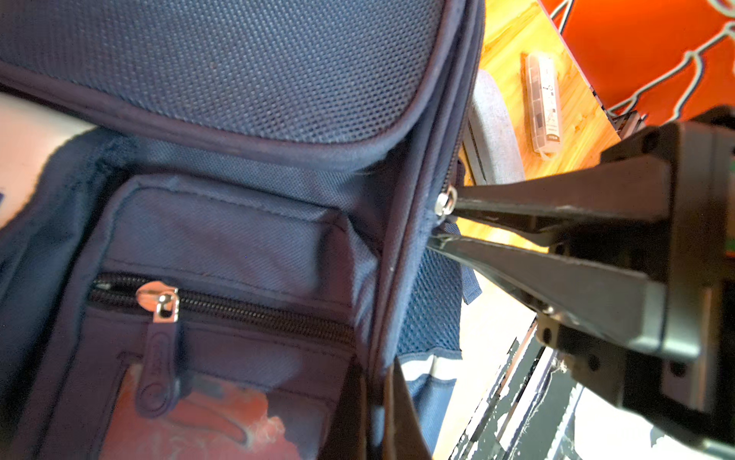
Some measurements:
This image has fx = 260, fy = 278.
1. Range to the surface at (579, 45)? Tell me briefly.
From the lens, the surface at (579, 45) is about 46.2cm away.
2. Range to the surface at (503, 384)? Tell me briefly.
From the lens, the surface at (503, 384) is about 29.6cm away.
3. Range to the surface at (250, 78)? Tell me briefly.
From the lens, the surface at (250, 78) is about 7.6cm away.
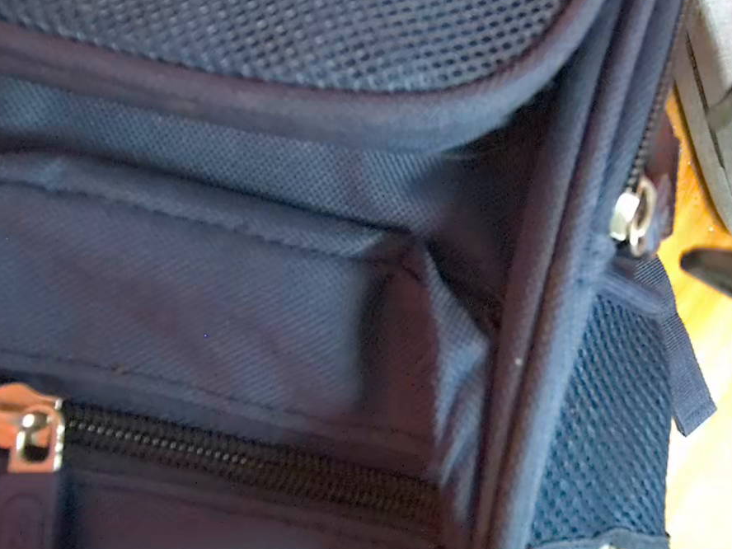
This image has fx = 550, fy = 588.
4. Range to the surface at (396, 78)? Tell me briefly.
From the lens, the surface at (396, 78) is about 7.7cm away.
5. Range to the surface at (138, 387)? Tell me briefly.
From the lens, the surface at (138, 387) is about 11.2cm away.
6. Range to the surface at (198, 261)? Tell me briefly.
From the lens, the surface at (198, 261) is about 10.9cm away.
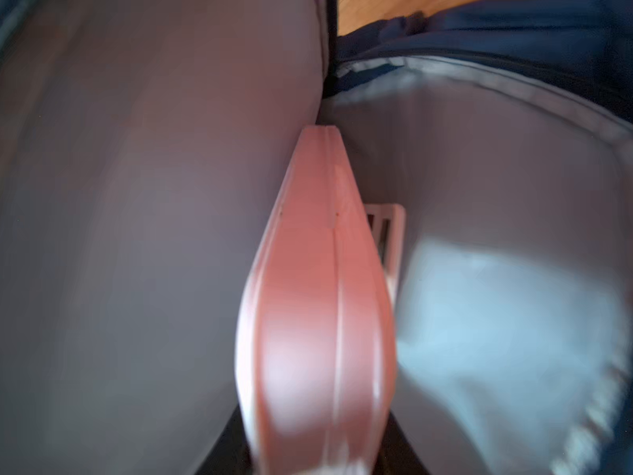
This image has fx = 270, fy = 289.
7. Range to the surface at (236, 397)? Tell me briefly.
From the lens, the surface at (236, 397) is about 14.9cm away.
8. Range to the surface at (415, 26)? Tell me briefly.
From the lens, the surface at (415, 26) is about 21.8cm away.
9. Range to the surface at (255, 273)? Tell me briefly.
From the lens, the surface at (255, 273) is about 6.4cm away.
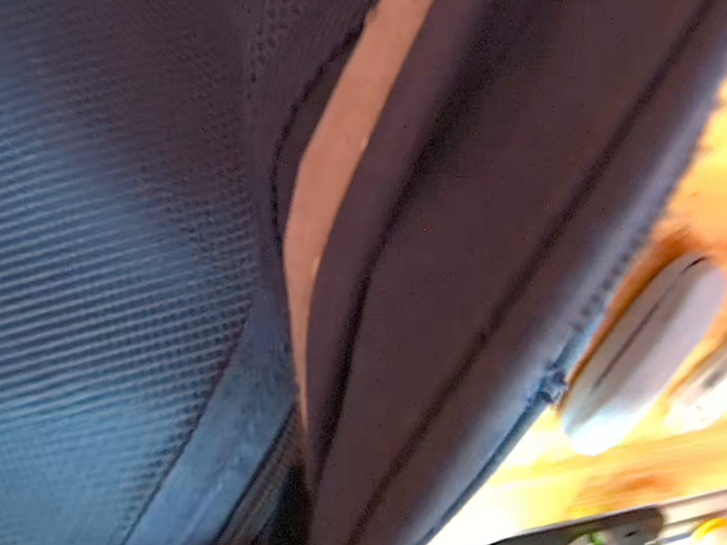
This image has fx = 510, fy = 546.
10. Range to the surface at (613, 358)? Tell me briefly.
From the lens, the surface at (613, 358) is about 39.8cm away.
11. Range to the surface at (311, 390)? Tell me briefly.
From the lens, the surface at (311, 390) is about 7.6cm away.
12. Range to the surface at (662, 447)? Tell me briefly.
From the lens, the surface at (662, 447) is about 51.7cm away.
